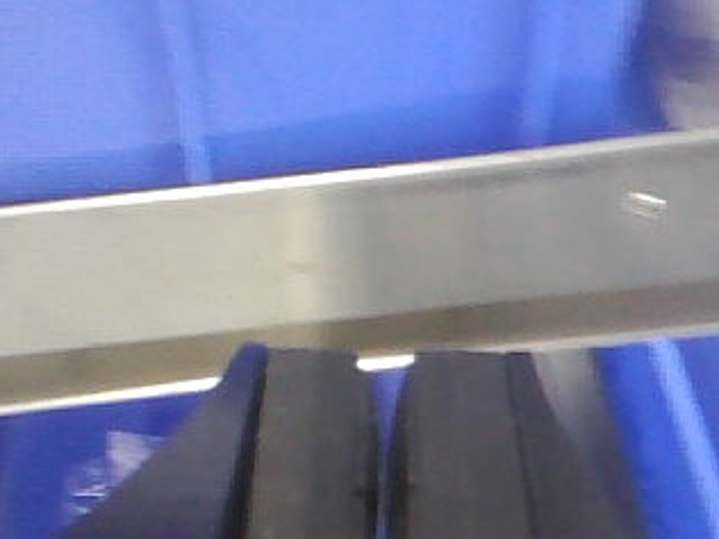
The distance from the camera to the spot at [105, 162] is 0.315 m.
Seen from the camera, the steel rail @ [335, 262] lies at a depth of 0.343 m.
The spot at [647, 487] is at a depth of 0.824 m.
